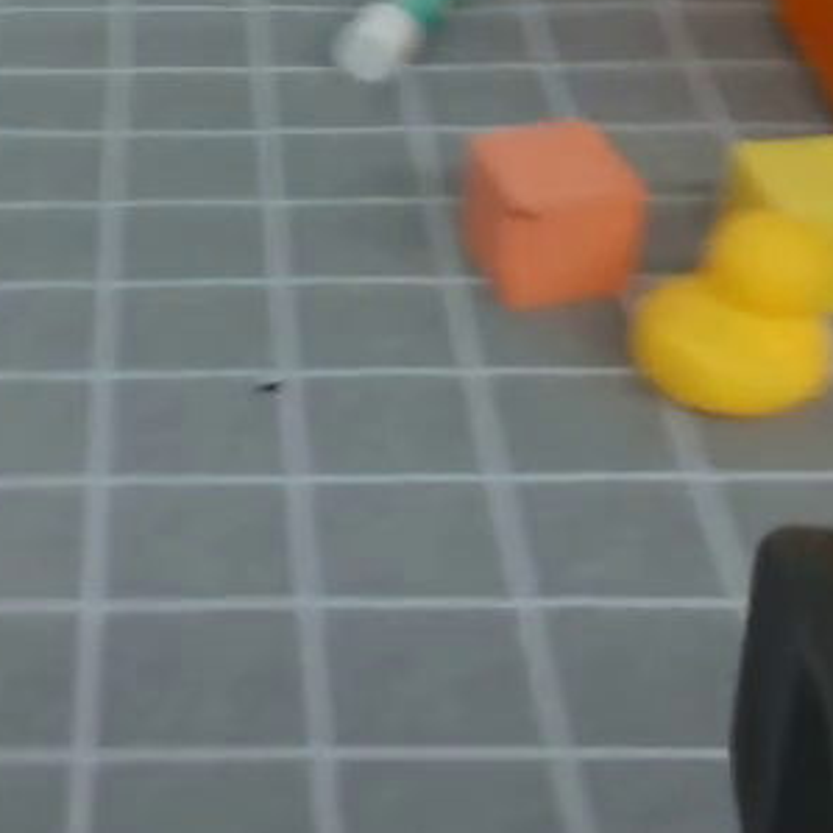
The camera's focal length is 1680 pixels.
Tell me how wide the yellow duck at column 731, row 338 is. Answer in centimeters.

Something like 4.5 centimetres.

How far away does the yellow duck at column 731, row 338 sit from the point where this was shot? Answer in centimeters.

Depth: 42.9 centimetres.

